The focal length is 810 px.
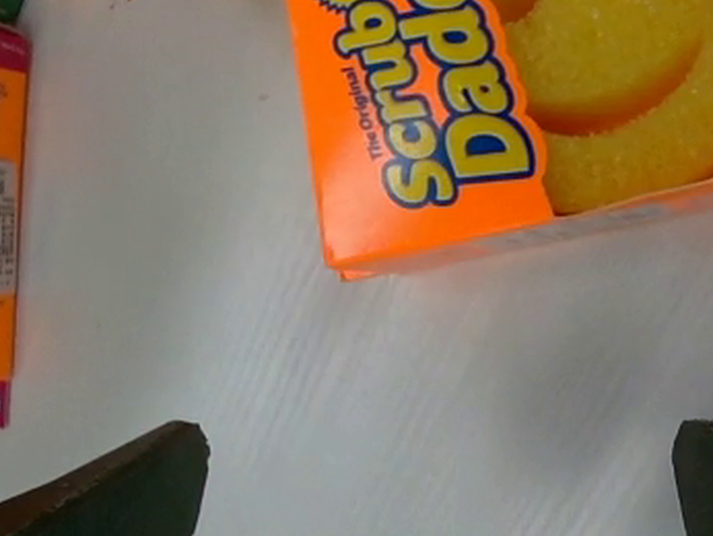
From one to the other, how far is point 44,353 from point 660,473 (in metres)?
0.228

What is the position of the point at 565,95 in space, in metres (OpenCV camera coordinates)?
(0.050, -0.041, 0.193)

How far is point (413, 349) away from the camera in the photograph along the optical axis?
0.249m

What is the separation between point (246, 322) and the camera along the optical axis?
0.277m

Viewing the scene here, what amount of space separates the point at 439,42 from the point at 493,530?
13.9 centimetres

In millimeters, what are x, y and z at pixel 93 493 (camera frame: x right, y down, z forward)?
(-34, 30, 109)

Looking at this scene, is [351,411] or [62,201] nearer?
[351,411]

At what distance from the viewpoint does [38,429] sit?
1.044 ft

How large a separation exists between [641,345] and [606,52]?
0.080 metres

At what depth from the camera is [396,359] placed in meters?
0.251

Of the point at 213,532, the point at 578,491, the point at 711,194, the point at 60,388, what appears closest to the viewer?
the point at 711,194

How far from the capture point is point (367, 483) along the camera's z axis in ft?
0.831

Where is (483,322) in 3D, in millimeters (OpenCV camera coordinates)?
(38, 16, 239)

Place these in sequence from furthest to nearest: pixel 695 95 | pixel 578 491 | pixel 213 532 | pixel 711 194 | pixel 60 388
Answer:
pixel 60 388 > pixel 213 532 > pixel 578 491 > pixel 711 194 > pixel 695 95

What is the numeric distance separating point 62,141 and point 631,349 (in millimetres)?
221

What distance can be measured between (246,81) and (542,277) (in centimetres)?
12.2

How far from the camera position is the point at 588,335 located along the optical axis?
0.224m

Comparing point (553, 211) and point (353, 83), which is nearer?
point (553, 211)

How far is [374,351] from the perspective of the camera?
25.5cm

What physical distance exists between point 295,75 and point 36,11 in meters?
0.119

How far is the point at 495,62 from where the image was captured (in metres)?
0.200

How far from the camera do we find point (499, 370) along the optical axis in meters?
0.236

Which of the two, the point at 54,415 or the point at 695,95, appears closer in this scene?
the point at 695,95
